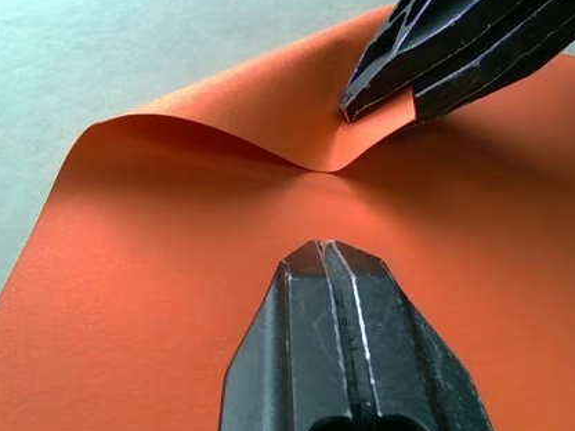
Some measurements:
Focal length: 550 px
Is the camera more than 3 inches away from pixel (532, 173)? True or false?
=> true
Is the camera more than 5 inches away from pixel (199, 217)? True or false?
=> false
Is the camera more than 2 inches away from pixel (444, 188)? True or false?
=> true
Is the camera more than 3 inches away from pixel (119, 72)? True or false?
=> true
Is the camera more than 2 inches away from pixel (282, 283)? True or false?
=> true
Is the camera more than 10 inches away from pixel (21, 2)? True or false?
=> false
